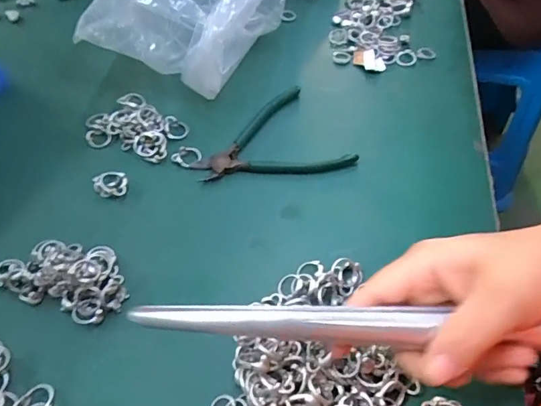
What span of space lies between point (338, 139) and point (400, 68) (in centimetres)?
13.7

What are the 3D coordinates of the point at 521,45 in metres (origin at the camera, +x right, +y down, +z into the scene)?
(0.511, -0.321, 0.881)

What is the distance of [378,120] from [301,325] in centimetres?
28.2

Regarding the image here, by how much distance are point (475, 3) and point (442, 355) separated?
2.442 feet

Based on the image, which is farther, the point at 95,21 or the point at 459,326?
the point at 95,21

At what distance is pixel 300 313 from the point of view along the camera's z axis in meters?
0.226

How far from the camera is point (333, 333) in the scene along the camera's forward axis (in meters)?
0.228

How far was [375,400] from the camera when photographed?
0.904 ft

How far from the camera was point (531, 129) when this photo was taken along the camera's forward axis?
1043 millimetres

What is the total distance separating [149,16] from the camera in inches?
16.64

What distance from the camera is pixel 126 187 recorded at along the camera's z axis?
400mm

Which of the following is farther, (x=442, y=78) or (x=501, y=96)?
(x=501, y=96)

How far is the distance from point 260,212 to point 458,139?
0.208 meters

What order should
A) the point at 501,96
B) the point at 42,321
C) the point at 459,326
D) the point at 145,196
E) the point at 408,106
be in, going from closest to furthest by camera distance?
the point at 459,326 → the point at 42,321 → the point at 145,196 → the point at 408,106 → the point at 501,96

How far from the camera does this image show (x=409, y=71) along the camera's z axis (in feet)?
1.599

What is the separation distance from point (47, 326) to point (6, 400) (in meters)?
0.054

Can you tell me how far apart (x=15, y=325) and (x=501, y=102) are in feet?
4.216

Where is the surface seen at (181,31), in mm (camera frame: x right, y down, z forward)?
(-89, -172, 431)

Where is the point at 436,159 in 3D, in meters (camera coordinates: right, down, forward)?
(0.160, -0.042, 0.415)

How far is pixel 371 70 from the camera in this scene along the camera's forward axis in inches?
19.23

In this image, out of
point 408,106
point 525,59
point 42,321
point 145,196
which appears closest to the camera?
point 42,321

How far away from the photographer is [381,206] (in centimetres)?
39.9

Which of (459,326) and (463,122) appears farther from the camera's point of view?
(463,122)
